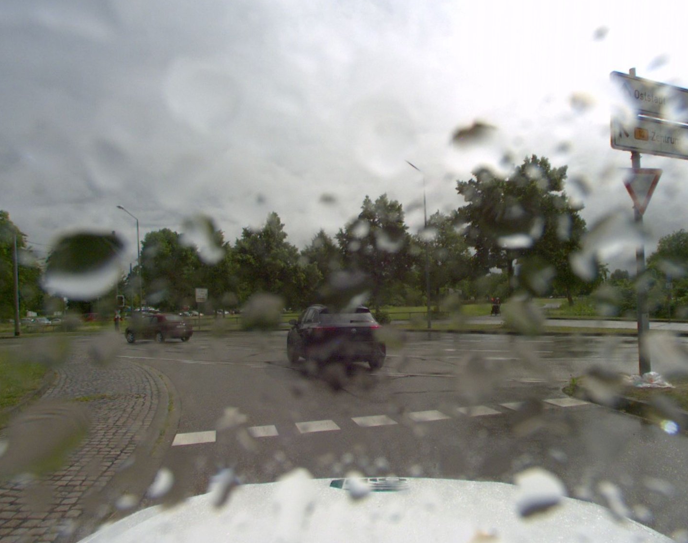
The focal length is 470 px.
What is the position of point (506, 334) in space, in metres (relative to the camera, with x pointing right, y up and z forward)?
(8.34, -3.20, 23.47)

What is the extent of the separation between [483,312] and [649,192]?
37754 millimetres

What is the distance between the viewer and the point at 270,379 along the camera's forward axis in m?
9.65

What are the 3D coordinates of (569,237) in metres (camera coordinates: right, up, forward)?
(12.25, 1.78, 25.01)

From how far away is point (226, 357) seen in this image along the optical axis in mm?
14808

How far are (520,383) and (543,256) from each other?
17.2 meters

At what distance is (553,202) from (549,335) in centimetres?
643

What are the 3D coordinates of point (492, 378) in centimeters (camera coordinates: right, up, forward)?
(292, -208, 895)

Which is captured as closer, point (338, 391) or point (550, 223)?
point (338, 391)

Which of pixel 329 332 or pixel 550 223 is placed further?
pixel 550 223

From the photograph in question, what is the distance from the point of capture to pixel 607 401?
6.60m

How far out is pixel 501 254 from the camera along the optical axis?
2760cm

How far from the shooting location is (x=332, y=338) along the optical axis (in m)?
9.88

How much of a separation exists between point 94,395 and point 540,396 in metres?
7.25

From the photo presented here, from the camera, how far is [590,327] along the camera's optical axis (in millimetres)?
23867

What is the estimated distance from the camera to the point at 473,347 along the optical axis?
16044 millimetres

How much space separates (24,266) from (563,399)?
6615cm

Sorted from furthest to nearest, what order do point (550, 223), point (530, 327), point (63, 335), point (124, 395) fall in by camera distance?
point (63, 335) > point (530, 327) > point (550, 223) > point (124, 395)

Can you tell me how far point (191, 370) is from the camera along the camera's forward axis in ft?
37.3

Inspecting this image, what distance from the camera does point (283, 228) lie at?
39181 millimetres

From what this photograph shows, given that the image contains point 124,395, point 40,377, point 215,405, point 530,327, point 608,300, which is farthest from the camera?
point 608,300

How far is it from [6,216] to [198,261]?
2156cm

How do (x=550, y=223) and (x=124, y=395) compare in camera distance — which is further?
(x=550, y=223)
